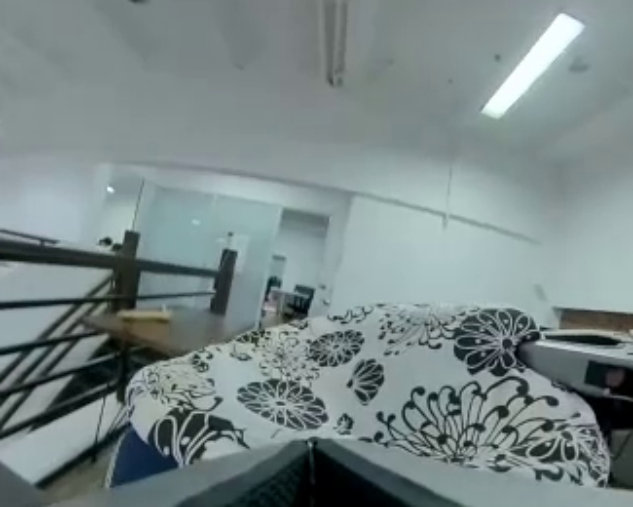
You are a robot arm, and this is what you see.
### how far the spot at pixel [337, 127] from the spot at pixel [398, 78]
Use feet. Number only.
3

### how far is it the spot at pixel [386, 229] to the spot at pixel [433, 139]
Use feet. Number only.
4

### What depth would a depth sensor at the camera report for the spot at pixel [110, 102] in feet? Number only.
11

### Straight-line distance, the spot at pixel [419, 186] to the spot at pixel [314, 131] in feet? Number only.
4

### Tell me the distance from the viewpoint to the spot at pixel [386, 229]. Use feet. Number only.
10

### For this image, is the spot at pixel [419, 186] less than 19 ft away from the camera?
yes

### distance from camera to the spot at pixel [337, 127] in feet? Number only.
10

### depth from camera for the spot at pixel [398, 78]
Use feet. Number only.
10

